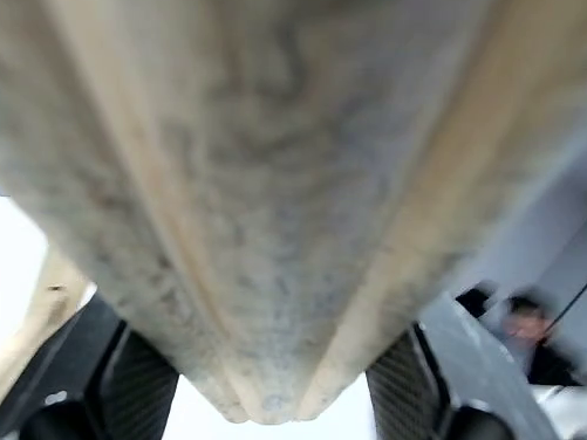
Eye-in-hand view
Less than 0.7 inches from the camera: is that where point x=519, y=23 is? no
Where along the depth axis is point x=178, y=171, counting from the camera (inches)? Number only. 1.4
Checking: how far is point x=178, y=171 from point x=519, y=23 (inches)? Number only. 1.3
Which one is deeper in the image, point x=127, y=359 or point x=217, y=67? point x=127, y=359
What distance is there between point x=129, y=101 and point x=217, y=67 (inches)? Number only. 0.4
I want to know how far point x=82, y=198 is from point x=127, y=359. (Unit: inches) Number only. 1.3
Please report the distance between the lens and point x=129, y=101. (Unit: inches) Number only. 1.3
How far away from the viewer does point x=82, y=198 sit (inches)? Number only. 1.6
